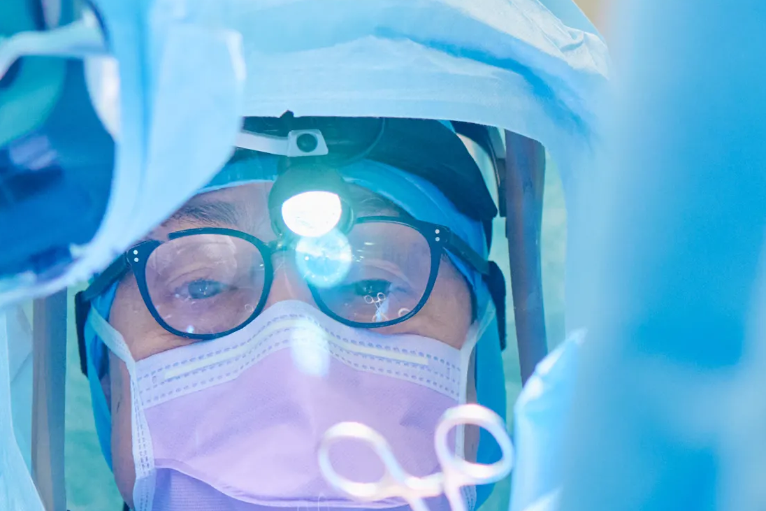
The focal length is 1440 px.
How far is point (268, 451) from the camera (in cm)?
54.2
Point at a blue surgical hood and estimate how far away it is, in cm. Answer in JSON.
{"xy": [309, 54], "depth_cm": 52.4}
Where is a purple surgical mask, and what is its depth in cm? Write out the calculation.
Position in the image: (274, 431)
Endpoints: (114, 456), (463, 402)
Apparent size = √((463 − 114)² + (456 − 402)²) = 353 px
Actual size ≈ 13.4 cm
Depth = focal length × actual size ÷ apparent size = 1440 × 13.4 ÷ 353 = 54.7 cm
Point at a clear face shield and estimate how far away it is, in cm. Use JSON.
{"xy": [299, 360], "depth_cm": 54.3}
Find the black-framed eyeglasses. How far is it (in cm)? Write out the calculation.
Position in the image: (324, 261)
Endpoints: (81, 295), (492, 265)
Apparent size = √((492 − 81)² + (295 − 265)²) = 412 px
Actual size ≈ 15.9 cm
Depth = focal length × actual size ÷ apparent size = 1440 × 15.9 ÷ 412 = 55.6 cm
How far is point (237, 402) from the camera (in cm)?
54.6
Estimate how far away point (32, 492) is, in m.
0.547
